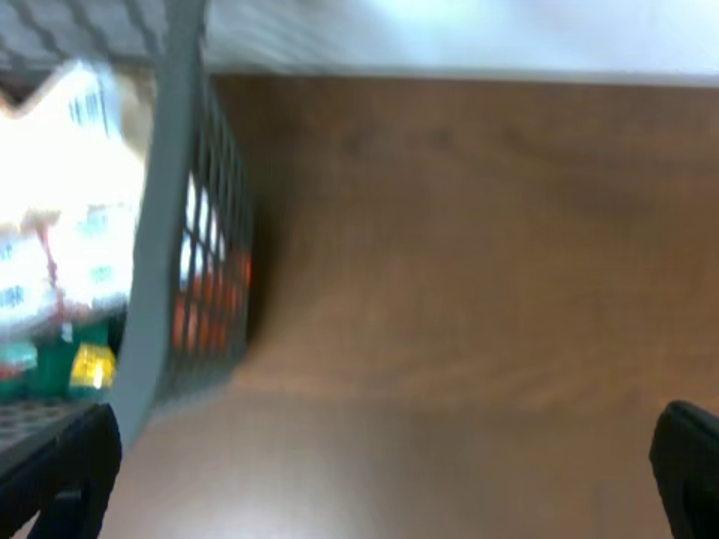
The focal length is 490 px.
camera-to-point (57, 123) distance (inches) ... 16
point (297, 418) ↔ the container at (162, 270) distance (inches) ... 11
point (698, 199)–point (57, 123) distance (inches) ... 23
